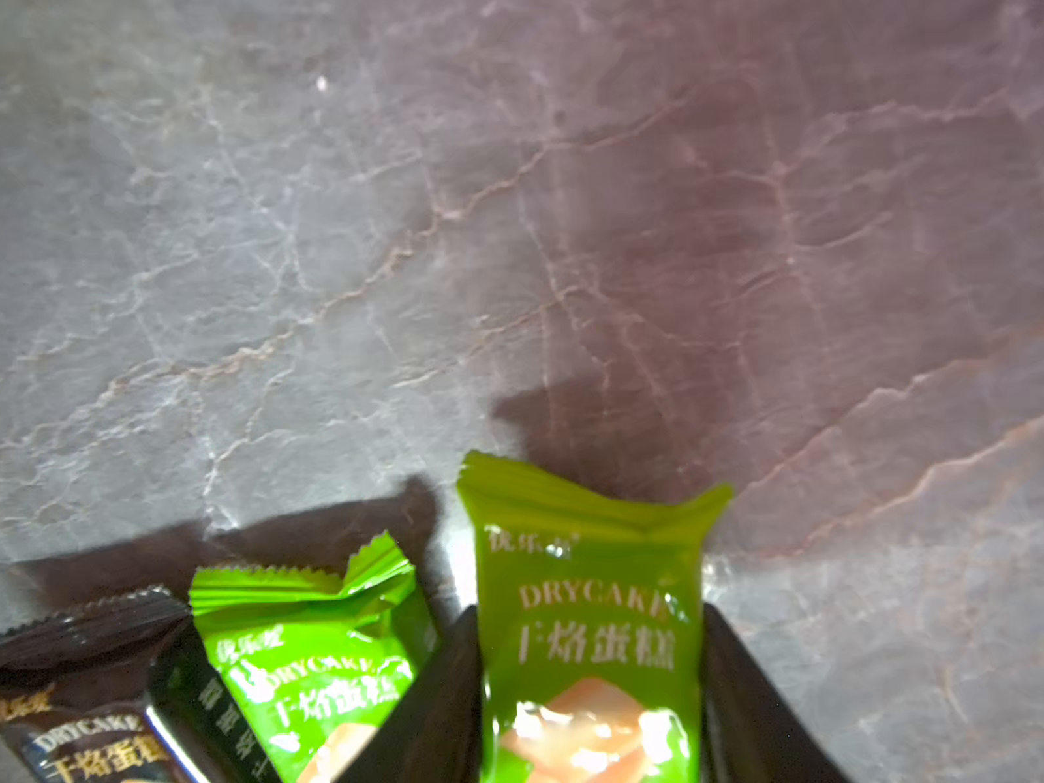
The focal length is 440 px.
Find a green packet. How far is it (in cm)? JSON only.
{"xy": [588, 564], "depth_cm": 8.0}
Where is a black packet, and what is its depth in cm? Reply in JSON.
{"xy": [110, 699], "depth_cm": 9.7}
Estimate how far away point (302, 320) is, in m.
0.093
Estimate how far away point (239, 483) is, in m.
0.102
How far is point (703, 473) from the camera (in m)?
0.099
